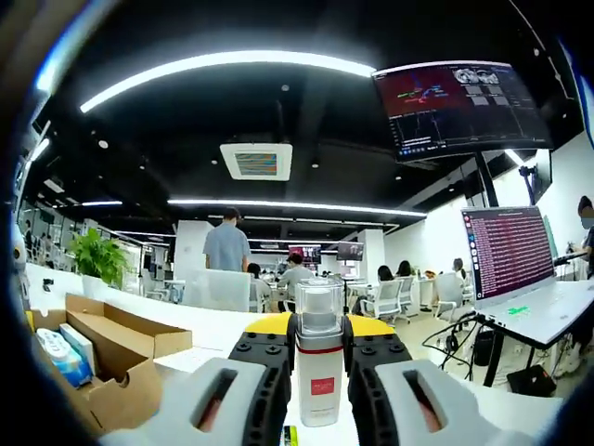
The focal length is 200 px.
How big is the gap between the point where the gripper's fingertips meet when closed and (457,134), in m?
0.561

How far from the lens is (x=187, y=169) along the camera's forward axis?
2746mm

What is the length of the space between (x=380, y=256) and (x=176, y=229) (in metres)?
6.075

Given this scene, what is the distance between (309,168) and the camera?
3.089 m

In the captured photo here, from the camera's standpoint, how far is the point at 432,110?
415 millimetres

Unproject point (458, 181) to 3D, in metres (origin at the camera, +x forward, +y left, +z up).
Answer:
(3.328, -3.187, 0.986)

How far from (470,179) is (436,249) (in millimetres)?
1945

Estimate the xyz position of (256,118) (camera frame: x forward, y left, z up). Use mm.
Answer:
(2020, 677, 1298)

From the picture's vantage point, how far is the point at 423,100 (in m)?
0.423

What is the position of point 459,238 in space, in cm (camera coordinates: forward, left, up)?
(358.0, -337.7, -26.6)

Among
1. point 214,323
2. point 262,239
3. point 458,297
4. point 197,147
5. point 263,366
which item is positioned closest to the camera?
point 263,366

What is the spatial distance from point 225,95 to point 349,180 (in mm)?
2550

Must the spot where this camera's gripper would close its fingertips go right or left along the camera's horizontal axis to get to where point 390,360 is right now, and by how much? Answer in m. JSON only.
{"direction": "right", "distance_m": 0.019}

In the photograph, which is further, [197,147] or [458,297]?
[197,147]

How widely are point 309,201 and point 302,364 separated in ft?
13.750

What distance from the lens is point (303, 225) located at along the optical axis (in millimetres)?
5225

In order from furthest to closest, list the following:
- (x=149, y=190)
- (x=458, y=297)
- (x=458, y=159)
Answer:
1. (x=149, y=190)
2. (x=458, y=159)
3. (x=458, y=297)

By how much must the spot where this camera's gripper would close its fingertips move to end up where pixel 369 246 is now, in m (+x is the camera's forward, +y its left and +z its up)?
(5.221, -1.590, -0.506)

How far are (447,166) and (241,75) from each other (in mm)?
3597

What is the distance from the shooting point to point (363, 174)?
128.55 inches

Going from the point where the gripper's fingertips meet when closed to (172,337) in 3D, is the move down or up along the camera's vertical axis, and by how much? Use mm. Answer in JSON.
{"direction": "down", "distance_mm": 124}

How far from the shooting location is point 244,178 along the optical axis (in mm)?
2994

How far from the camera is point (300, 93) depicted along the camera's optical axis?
1.730m

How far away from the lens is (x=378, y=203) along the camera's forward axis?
4.538m

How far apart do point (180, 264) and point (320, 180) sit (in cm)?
445.8

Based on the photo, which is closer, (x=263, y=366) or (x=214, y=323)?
(x=263, y=366)

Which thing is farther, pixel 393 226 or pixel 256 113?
pixel 393 226
